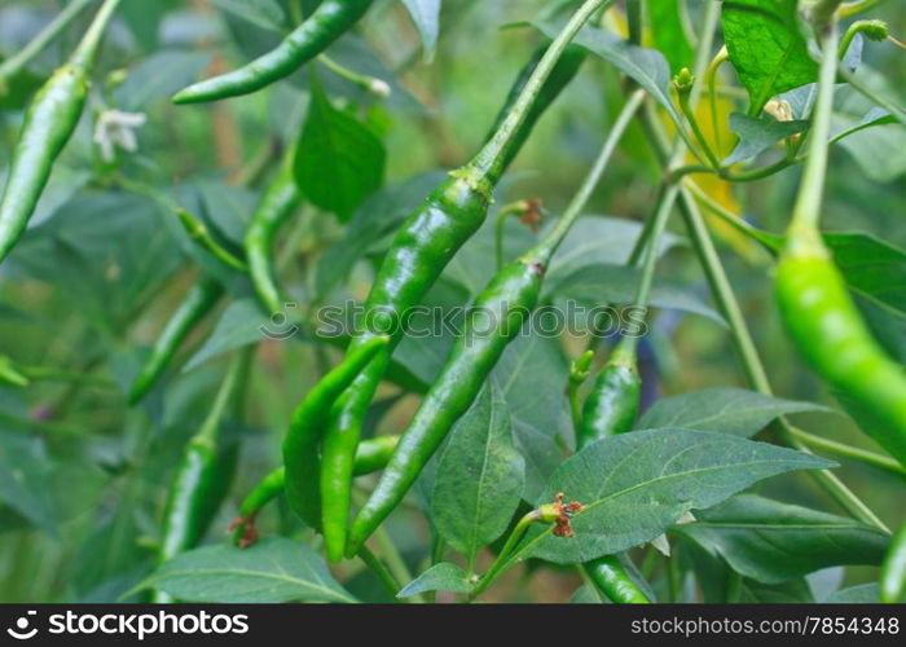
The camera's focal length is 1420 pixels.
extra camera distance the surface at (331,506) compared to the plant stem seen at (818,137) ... 4 centimetres
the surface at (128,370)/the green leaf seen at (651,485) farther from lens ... the surface at (128,370)
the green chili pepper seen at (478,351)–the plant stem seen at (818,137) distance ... 8 centimetres
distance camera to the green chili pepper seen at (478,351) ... 25 centimetres
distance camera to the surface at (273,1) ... 31 centimetres
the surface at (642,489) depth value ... 25 centimetres
